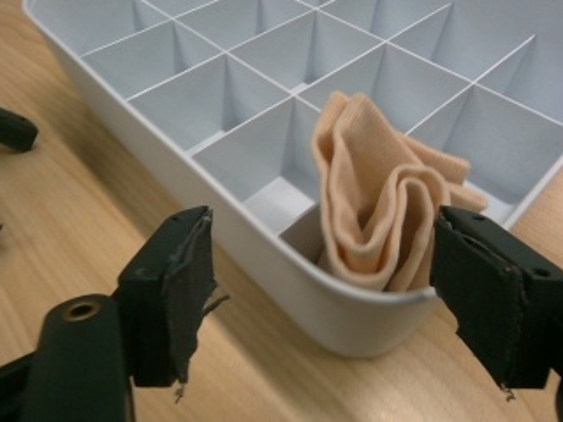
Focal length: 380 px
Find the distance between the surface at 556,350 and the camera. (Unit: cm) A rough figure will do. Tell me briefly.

The camera is 7 centimeters from the surface at 556,350.

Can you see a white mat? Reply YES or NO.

NO

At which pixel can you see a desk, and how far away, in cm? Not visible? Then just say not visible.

23,245, 22 centimeters

